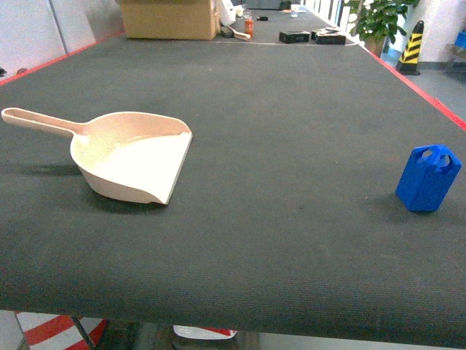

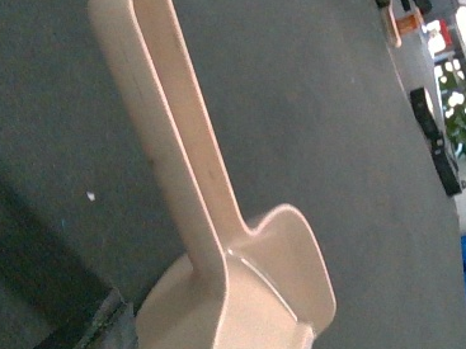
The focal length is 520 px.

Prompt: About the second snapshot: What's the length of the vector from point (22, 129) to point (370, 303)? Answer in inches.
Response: Close to 17.5in.

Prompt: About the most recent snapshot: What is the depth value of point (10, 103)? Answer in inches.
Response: Around 9.5in.

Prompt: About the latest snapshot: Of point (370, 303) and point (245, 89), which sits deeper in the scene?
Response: Farther: point (370, 303)

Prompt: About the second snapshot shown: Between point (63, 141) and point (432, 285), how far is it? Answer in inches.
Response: About 30.9in.

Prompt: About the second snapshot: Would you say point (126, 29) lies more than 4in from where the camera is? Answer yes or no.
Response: Yes

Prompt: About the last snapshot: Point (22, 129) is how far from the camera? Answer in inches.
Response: The depth is 9.5in.

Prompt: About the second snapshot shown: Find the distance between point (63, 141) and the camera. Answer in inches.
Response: About 10.2in from the camera.

